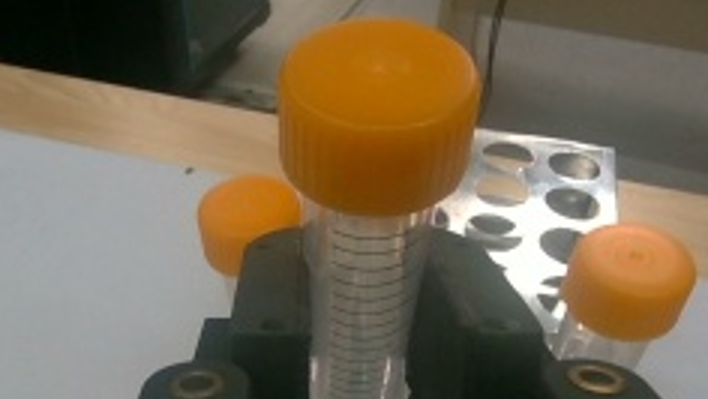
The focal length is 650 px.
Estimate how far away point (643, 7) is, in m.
1.222
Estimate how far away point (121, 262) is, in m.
0.308
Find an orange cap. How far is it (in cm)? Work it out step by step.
Location: (379, 79)
Edge pixels: (280, 117), (475, 117)
Size in pixels = 475 − 280 = 195 px
Real size ≈ 1.8 cm
Depth = focal length × real size / size in pixels = 650 × 1.8 / 195 = 6.0 cm
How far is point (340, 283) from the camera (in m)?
0.080
